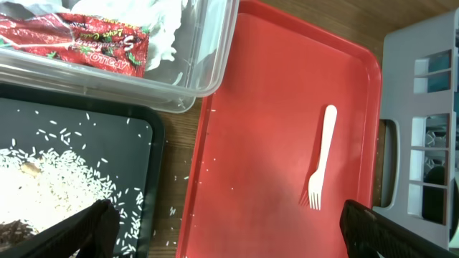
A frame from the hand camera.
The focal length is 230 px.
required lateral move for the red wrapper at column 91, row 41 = left
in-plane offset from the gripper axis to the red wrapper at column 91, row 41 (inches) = left by 5.1 and up by 2.0
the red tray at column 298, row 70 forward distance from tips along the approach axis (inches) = 11.0
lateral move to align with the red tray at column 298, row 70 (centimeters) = right by 10.2
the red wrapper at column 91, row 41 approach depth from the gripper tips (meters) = 0.161
